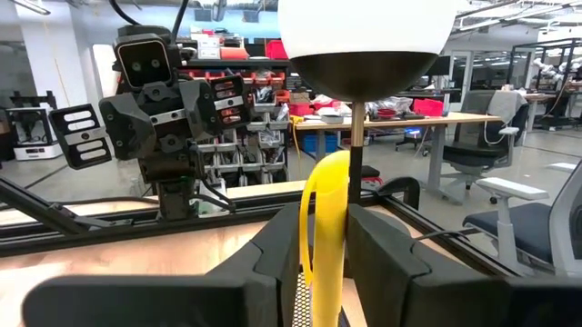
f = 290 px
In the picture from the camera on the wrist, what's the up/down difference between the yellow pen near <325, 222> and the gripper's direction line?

down by 3 mm

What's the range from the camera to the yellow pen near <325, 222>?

around 109 mm

